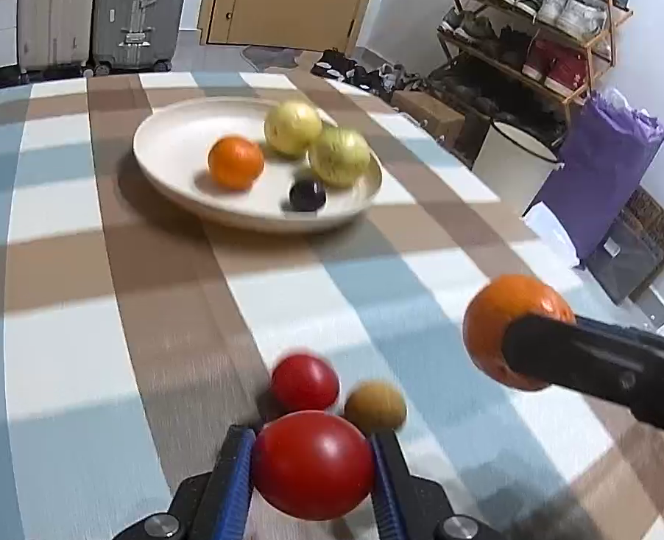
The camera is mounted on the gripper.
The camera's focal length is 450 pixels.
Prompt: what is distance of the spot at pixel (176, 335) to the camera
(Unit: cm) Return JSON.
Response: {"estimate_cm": 22.1}

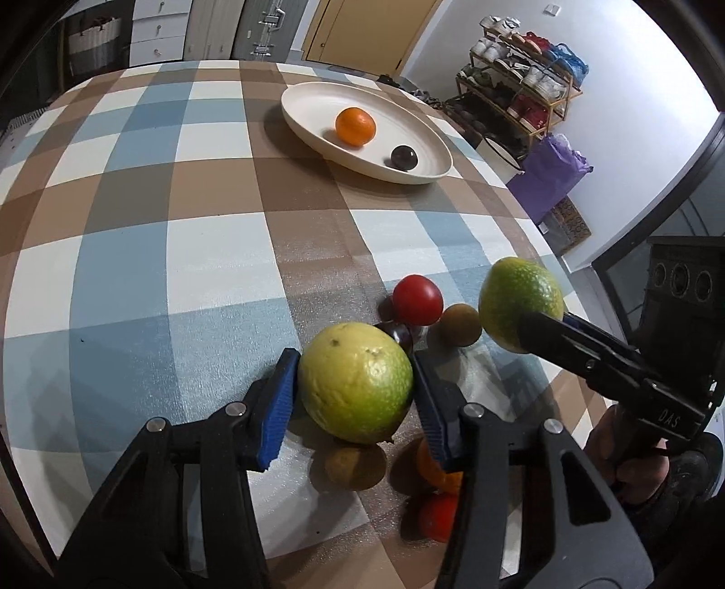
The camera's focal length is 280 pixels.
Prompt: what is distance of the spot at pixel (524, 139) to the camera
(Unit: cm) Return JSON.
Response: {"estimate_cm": 122.8}

